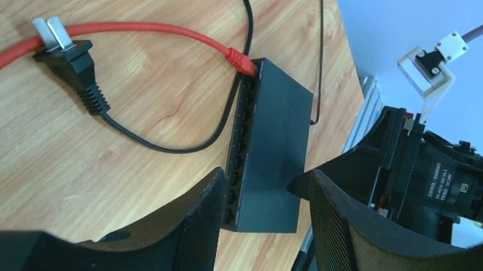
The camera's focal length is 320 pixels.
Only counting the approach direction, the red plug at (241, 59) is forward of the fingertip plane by 6.0 inches.
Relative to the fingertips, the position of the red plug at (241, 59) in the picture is higher.
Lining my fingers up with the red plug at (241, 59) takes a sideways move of 0.9 inches left.
